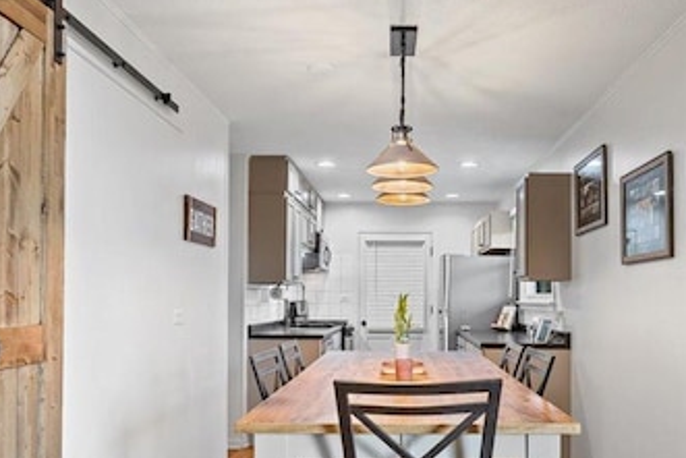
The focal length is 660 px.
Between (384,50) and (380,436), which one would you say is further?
(384,50)

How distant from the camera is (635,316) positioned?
336cm

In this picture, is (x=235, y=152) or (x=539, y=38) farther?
(x=235, y=152)

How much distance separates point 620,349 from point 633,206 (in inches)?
31.8

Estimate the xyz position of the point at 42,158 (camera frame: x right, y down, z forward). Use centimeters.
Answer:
(-97, -22, 225)

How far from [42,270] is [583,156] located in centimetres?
352

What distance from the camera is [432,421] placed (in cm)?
184

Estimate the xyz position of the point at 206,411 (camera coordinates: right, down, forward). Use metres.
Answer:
(-0.83, 1.12, 4.02)

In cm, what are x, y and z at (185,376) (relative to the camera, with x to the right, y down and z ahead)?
(-87, 83, 371)

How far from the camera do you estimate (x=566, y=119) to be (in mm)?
4516

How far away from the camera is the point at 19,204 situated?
2118mm

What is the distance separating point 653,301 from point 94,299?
8.31ft

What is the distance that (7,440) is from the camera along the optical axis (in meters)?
2.00

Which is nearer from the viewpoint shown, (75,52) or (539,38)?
(75,52)

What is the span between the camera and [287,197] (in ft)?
18.0

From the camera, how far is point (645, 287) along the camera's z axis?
3.22 m

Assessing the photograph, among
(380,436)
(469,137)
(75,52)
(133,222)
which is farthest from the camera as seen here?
(469,137)

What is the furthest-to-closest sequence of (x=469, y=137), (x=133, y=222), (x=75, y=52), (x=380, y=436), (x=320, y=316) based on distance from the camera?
1. (x=320, y=316)
2. (x=469, y=137)
3. (x=133, y=222)
4. (x=75, y=52)
5. (x=380, y=436)

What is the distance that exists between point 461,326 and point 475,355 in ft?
10.6

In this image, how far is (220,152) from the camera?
4517 millimetres

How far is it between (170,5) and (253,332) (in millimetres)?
3183

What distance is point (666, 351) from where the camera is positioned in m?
2.91

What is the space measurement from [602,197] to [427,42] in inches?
61.8
